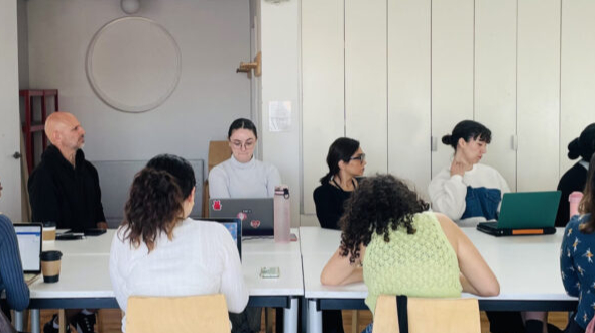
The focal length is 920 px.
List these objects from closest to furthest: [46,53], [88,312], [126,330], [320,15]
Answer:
[126,330] < [88,312] < [320,15] < [46,53]

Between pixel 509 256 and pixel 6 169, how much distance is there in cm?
423

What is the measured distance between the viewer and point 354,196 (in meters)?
3.09

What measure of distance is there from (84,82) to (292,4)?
336 cm

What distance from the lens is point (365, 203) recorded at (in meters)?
3.05

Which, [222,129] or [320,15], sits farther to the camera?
[222,129]

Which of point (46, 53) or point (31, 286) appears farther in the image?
point (46, 53)

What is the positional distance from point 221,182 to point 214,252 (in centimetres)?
233

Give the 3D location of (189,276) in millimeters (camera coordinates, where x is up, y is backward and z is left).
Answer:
(-372, -3064, 365)

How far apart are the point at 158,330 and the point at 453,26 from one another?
14.0ft

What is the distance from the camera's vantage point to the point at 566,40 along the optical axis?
6.59 metres

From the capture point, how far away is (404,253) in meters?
2.98

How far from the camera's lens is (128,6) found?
28.9ft

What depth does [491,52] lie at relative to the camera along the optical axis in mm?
6591

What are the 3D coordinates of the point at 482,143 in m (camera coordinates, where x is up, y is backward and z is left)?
(0.13, -5.28, -1.05)

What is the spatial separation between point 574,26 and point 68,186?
12.1 feet

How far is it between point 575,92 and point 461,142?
1.71 metres

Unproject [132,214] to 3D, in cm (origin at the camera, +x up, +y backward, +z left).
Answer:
(-16, -305, 55)

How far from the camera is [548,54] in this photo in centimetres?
660

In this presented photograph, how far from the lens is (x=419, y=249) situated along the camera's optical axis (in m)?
2.97

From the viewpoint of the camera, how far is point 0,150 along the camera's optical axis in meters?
6.74

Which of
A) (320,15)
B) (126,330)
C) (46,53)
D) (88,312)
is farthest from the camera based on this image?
(46,53)

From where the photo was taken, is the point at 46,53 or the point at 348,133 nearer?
the point at 348,133
